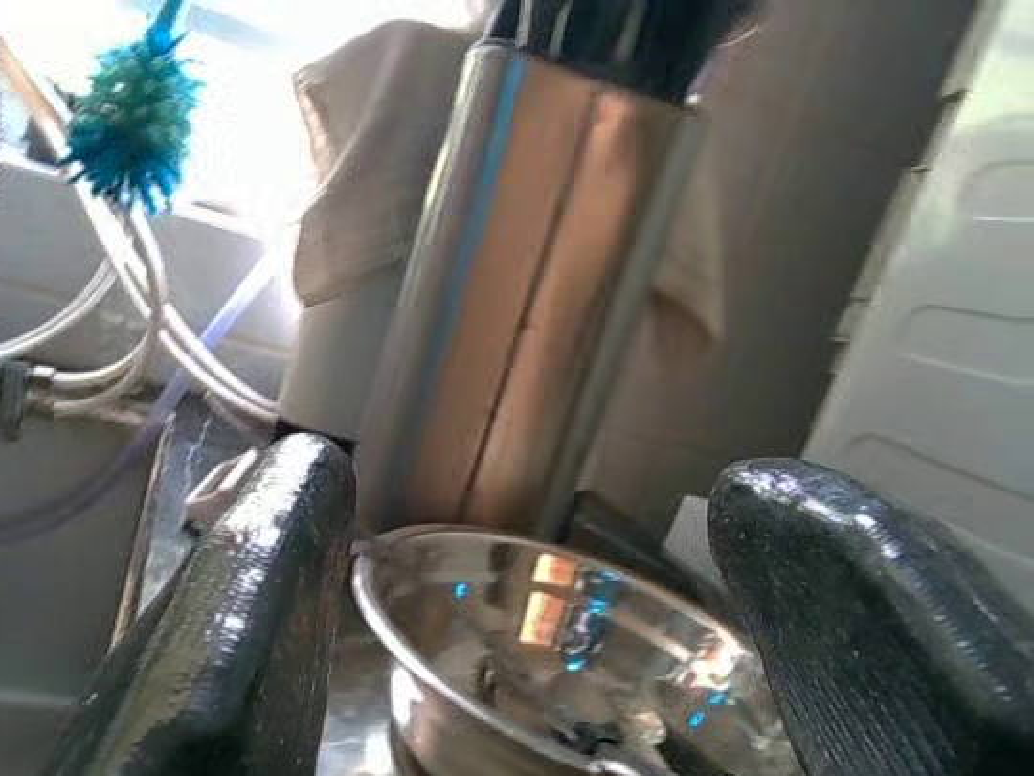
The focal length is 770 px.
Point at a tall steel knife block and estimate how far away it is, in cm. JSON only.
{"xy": [563, 167], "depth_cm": 32.6}
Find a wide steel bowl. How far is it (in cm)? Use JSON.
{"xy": [542, 656], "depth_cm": 28.3}
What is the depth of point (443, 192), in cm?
34.1
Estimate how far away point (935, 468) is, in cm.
43.4
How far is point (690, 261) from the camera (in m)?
0.481
